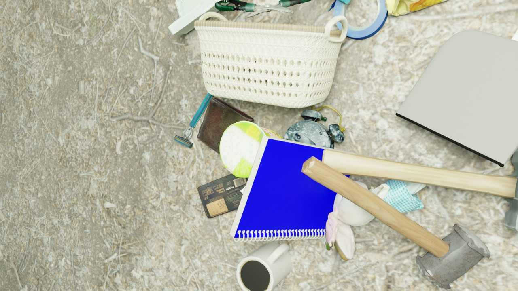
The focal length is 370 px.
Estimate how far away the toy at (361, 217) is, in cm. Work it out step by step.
Edges: (327, 249), (419, 183)
Real span across the line of sight: about 18.7 cm
Span in the image = sqrt((419 - 327)^2 + (249 - 183)^2) = 113 px
Depth = focal length * real span / span in the image = 370 * 18.7 / 113 = 61.2 cm
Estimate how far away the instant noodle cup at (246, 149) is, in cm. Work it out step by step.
Edges: (274, 131), (235, 176)
Real span across the line of sight: about 11.1 cm
Span in the image = sqrt((274 - 235)^2 + (176 - 131)^2) = 60 px
Depth = focal length * real span / span in the image = 370 * 11.1 / 60 = 68.5 cm
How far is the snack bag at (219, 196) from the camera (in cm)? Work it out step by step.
Edges: (199, 196), (247, 179)
Real span across the line of sight: about 10.6 cm
Span in the image = sqrt((247 - 199)^2 + (196 - 179)^2) = 51 px
Depth = focal length * real span / span in the image = 370 * 10.6 / 51 = 76.9 cm
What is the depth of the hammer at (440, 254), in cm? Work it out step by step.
Edges: (310, 157), (455, 280)
Real span across the line of sight: about 27.5 cm
Span in the image = sqrt((455 - 310)^2 + (280 - 157)^2) = 190 px
Depth = focal length * real span / span in the image = 370 * 27.5 / 190 = 53.6 cm
